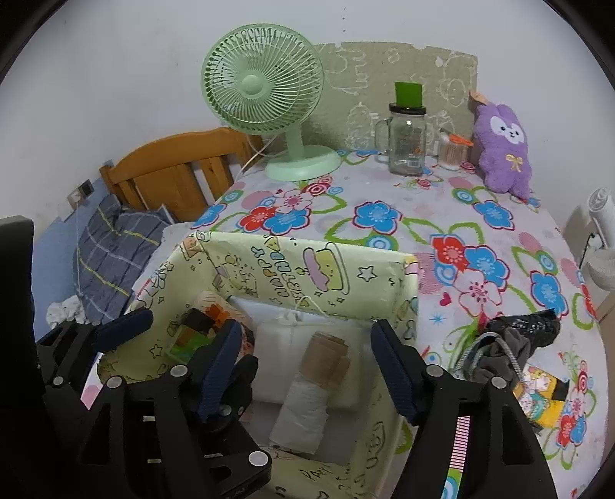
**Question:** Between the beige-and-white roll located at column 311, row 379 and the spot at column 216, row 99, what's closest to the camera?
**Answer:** The beige-and-white roll located at column 311, row 379.

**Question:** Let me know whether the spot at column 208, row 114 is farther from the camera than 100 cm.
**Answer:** No.

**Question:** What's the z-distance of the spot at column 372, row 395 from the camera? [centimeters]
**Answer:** 16 cm.

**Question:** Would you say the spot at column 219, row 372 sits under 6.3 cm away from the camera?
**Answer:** No.

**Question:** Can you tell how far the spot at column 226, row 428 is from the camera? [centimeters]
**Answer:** 7 cm.

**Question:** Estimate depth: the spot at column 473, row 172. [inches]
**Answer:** 16 in.

